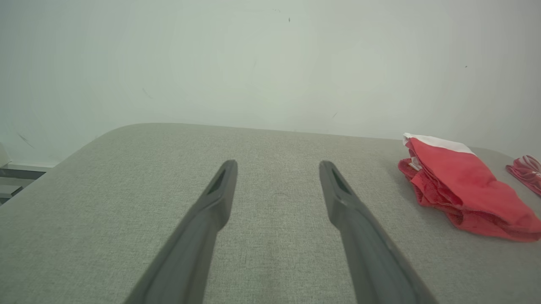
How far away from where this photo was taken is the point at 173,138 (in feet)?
1.313

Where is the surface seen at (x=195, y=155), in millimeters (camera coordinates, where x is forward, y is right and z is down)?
(347, -126, 16)

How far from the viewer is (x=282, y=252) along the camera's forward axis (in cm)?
20.9

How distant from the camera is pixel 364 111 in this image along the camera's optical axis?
25.98 inches

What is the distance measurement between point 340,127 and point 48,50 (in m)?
0.896

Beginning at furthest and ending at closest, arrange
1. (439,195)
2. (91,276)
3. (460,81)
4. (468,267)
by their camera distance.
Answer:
(460,81)
(439,195)
(468,267)
(91,276)

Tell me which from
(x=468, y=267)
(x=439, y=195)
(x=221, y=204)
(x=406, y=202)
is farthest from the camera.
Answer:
(x=406, y=202)

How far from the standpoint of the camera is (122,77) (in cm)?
58.1

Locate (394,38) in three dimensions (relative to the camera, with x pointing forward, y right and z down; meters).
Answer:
(0.563, 0.347, -0.304)

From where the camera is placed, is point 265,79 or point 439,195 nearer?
point 439,195

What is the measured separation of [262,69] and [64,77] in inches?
22.99

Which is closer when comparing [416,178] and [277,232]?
[277,232]

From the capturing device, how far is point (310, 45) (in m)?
0.564

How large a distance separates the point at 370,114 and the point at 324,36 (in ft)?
0.942

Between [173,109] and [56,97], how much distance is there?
36.3cm

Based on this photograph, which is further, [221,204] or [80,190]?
[80,190]

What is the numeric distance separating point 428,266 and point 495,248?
0.368 feet

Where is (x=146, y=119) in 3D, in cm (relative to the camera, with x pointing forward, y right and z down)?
(64.2, -39.3, -8.5)

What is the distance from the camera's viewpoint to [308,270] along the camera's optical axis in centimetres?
19.6

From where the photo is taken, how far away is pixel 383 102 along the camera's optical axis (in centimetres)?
65.0

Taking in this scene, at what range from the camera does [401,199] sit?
28.9 centimetres

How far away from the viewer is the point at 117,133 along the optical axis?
42.2 cm

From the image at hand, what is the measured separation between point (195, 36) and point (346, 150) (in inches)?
19.10
